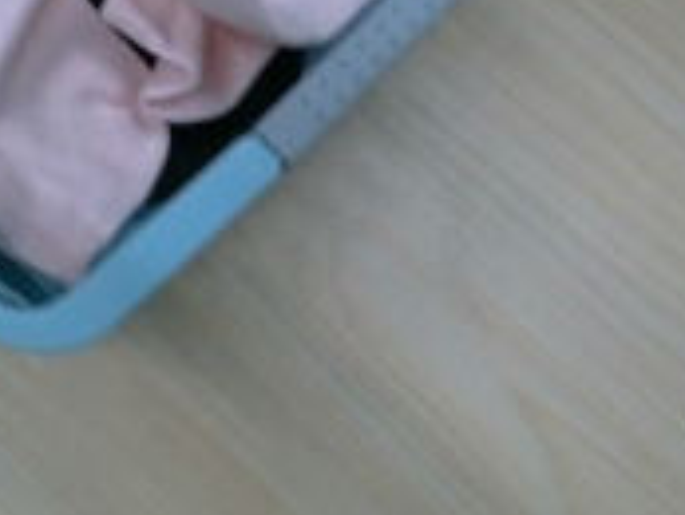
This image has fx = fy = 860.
Measured in 3D, the distance from the pink garment at (13, 53) to the spot at (607, 17) is 19.4 centimetres.
As the crow flies, the spot at (374, 231) to the spot at (496, 417) is 6.5 centimetres.
Of the spot at (496, 417) and the pink garment at (13, 53), the more distant from the viewpoint is the spot at (496, 417).
The spot at (374, 231) appears at a camera distance of 26.6 centimetres.
